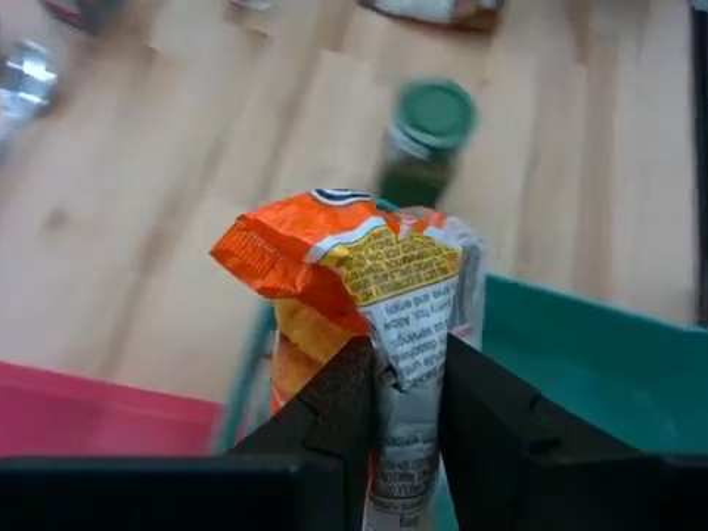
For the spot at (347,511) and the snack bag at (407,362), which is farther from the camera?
The snack bag at (407,362).
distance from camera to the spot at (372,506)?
9.4 cm.
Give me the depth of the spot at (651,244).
35.7 cm.
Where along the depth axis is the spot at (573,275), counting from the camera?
34.0 cm.
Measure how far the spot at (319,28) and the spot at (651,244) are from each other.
31.3 cm.
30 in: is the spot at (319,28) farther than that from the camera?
No.
